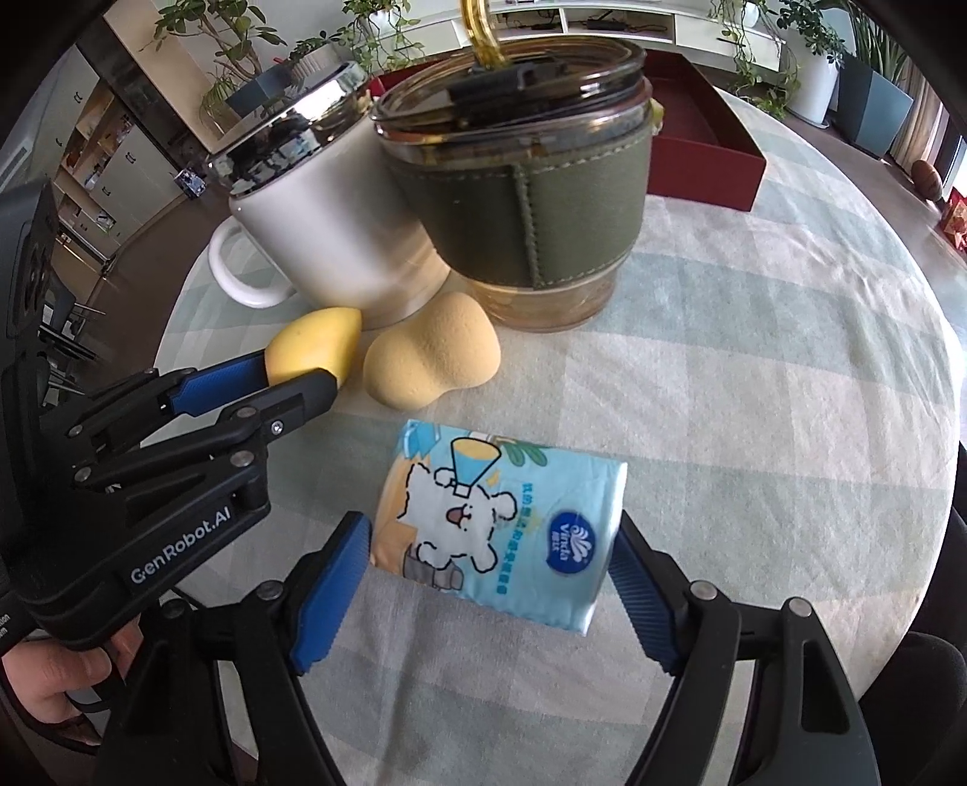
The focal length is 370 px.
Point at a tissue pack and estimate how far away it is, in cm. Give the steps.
Pixel: (496, 519)
Endpoints: (475, 603), (520, 440)
Span in pixels = √((520 - 475)² + (603 - 440)²) = 169 px
Actual span ≈ 5.1 cm
Depth = focal length × actual span / span in pixels = 370 × 5.1 / 169 = 11.2 cm
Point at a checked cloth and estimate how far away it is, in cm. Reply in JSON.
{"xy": [755, 375], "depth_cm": 13.0}
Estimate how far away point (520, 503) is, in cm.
10.4
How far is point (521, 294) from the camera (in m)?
0.124
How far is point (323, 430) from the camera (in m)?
0.169
